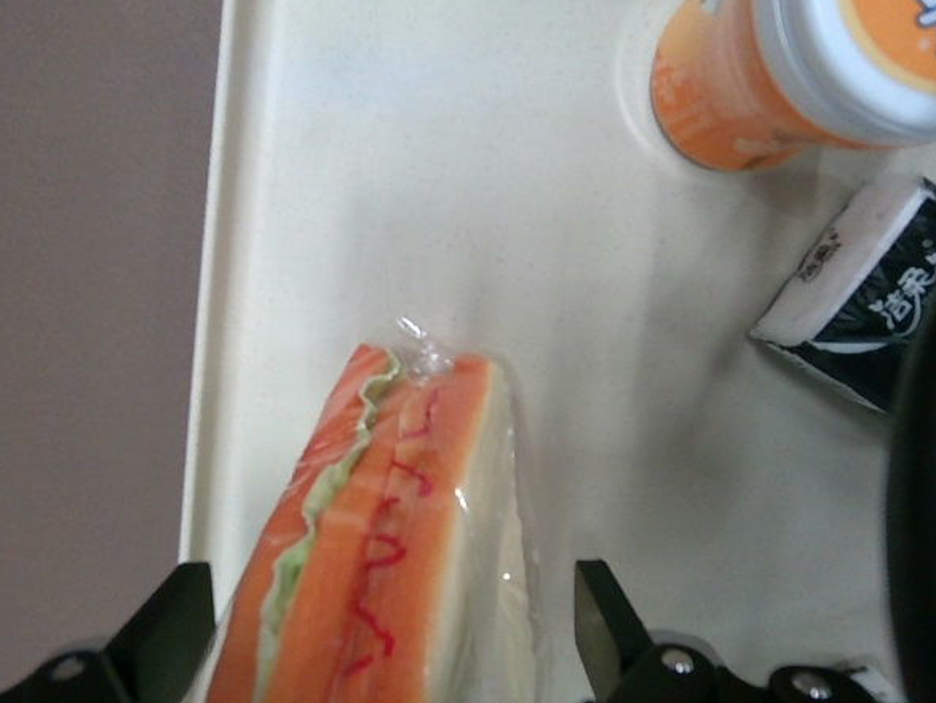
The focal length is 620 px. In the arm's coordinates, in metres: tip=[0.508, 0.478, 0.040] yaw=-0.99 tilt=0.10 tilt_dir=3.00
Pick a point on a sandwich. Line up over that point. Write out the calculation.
Sandwich: pixel (384, 563)
Spot straight below the gripper: (417, 492)
Error right in the image ≈ 0.002 m
Error up in the image ≈ 0.018 m, ignoring height (the point only appears below the landing spot because of the viewpoint)
Image right, in the arm's axes = (cos(yaw), sin(yaw)) = (cos(-0.99), sin(-0.99)) = (0.549, -0.836)
Image up, in the arm's axes = (-sin(yaw), cos(yaw)) = (0.836, 0.549)
Move = error right * image right + error up * image up = 0.002 * (0.549, -0.836) + 0.018 * (0.836, 0.549) = (0.016, 0.008) m
Target = tip + move = (0.508, 0.478) + (0.016, 0.008) = (0.524, 0.486) m
Length of the move = sqrt(0.016^2 + 0.008^2) = 0.018 m
Already lined up (within 0.02 m)? 0.018 < 0.02, so yes
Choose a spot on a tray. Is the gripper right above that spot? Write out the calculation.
Tray: pixel (401, 179)
Spot straight below the gripper: (417, 492)
Error right in the image ≈ -0.002 m
Error up in the image ≈ 0.098 m
Image right, in the arm's axes = (cos(yaw), sin(yaw)) = (cos(-0.99), sin(-0.99)) = (0.549, -0.836)
Image up, in the arm's axes = (-sin(yaw), cos(yaw)) = (0.836, 0.549)
Move = error right * image right + error up * image up = -0.002 * (0.549, -0.836) + 0.098 * (0.836, 0.549) = (0.081, 0.055) m
Target = tip + move = (0.508, 0.478) + (0.081, 0.055) = (0.589, 0.533) m
Length of the move = sqrt(0.081^2 + 0.055^2) = 0.098 m
Lined up (within 0.02 m)? 0.098 >= 0.02, so no
